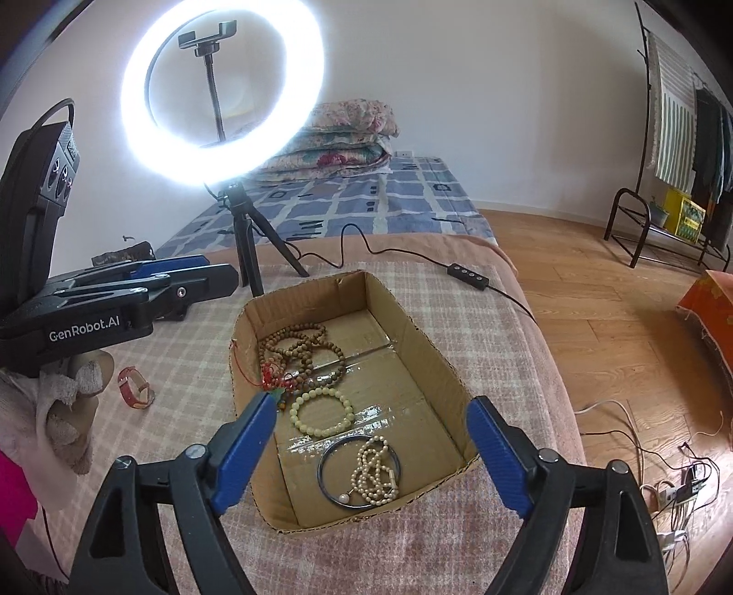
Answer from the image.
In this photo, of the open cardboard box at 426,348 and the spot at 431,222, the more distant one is the spot at 431,222.
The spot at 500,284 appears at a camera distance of 41.2 cm.
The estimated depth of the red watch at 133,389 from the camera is 26.3 cm.
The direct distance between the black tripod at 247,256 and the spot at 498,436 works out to 36.7 cm.
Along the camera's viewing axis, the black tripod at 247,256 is 35.5 cm out.
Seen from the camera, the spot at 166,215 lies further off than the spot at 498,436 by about 69.3 cm.
